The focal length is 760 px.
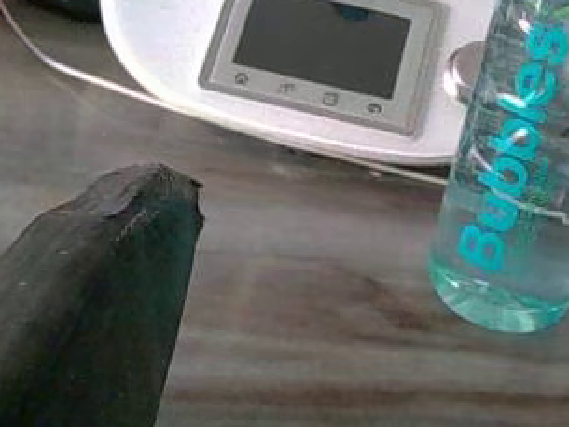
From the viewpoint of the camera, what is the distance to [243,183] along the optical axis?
0.394 meters

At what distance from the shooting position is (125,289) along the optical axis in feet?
0.256

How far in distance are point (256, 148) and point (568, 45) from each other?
22.1cm

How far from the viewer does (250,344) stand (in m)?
0.285

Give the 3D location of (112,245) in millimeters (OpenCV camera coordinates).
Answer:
(-16, 3, 76)

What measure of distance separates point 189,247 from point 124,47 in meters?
0.345

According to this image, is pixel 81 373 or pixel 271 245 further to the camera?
pixel 271 245

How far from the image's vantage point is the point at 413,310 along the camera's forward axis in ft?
1.038

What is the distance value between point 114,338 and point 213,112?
1.119ft

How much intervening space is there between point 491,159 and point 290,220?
12.0 cm

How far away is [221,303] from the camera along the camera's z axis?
30.4 cm

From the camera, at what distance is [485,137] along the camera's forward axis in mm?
279

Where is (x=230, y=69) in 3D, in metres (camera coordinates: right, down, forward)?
(-0.028, -0.078, 0.415)

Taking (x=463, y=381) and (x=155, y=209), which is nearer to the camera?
(x=155, y=209)

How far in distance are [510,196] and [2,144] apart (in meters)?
0.254

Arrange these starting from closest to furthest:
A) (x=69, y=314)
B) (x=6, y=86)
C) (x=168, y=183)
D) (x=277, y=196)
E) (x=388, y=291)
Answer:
(x=69, y=314) < (x=168, y=183) < (x=388, y=291) < (x=277, y=196) < (x=6, y=86)

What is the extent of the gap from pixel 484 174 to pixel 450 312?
0.068 m

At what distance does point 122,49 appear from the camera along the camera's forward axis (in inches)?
16.67

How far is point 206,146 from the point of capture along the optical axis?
1.402 ft

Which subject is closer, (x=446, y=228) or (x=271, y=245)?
(x=446, y=228)

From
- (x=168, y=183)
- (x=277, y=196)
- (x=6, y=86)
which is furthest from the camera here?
(x=6, y=86)

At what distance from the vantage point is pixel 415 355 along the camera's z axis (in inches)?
11.46

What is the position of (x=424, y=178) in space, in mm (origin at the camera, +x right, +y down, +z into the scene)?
(80, -20, 423)
